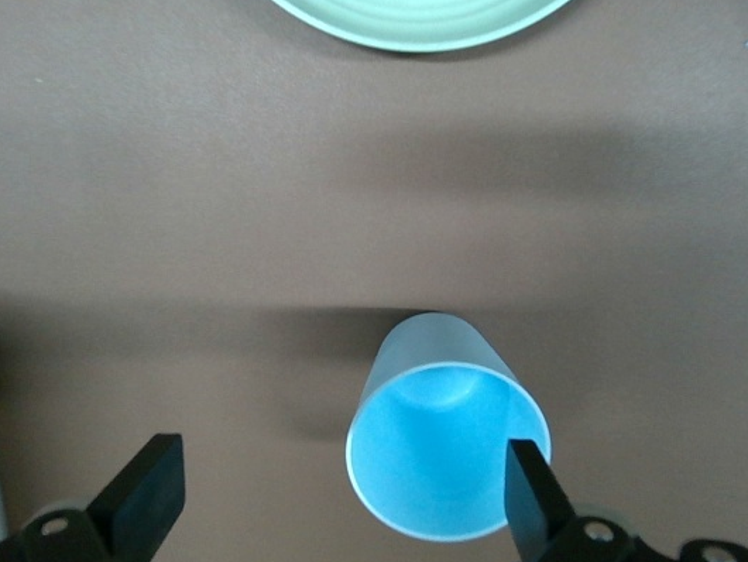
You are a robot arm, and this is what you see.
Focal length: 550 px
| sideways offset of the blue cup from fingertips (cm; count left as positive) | -4.3 |
